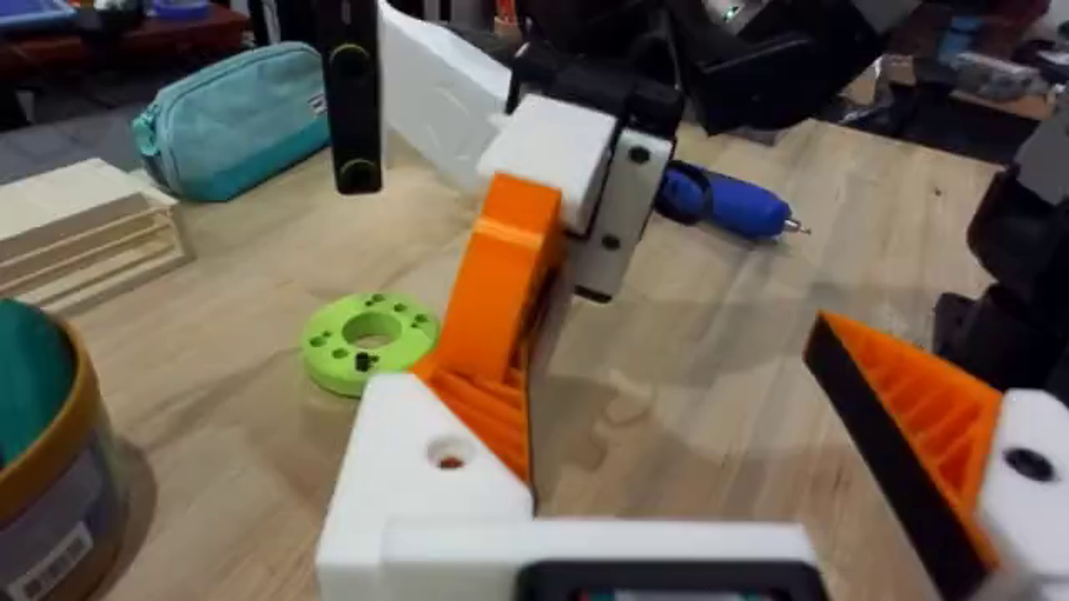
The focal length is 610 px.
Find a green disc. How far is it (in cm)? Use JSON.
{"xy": [369, 336], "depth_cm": 42.1}
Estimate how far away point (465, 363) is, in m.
0.15
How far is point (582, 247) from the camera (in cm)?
24.0
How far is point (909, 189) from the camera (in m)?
0.70
